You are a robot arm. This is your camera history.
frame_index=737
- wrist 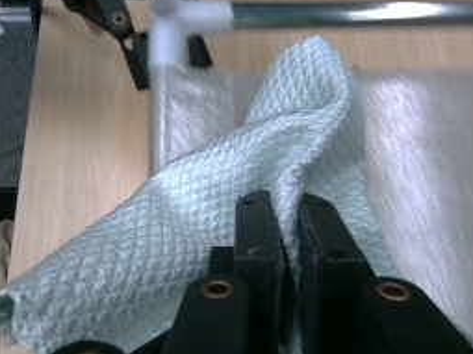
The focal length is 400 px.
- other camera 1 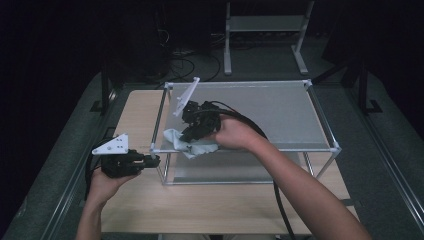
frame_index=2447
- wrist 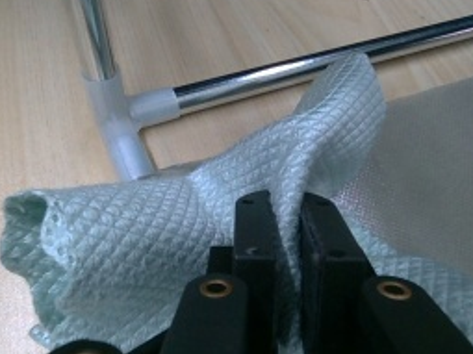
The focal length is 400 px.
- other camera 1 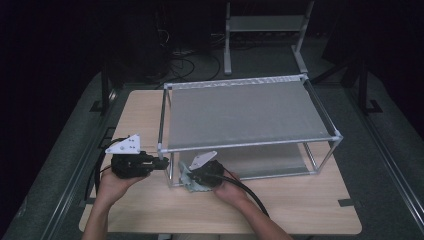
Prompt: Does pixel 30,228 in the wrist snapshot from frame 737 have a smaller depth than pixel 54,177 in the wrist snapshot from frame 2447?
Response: No

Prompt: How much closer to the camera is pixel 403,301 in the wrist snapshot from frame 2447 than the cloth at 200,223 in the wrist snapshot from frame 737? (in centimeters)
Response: 4.5

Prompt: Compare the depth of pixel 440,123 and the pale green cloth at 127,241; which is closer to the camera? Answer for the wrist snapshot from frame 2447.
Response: pale green cloth at 127,241

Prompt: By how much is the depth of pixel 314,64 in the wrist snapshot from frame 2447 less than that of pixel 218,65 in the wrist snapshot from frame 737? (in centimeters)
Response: 20.3

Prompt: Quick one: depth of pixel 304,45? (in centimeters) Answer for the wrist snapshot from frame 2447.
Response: 17.5

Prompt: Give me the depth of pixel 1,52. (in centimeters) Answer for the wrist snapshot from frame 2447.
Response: 15.8

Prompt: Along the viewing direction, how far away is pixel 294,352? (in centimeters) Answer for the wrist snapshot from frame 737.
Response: 8.4

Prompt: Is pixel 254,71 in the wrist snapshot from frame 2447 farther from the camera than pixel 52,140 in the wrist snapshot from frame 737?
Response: No

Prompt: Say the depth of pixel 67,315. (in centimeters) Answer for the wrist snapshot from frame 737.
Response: 8.2

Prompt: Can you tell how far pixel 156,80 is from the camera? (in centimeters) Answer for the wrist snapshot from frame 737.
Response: 17.0

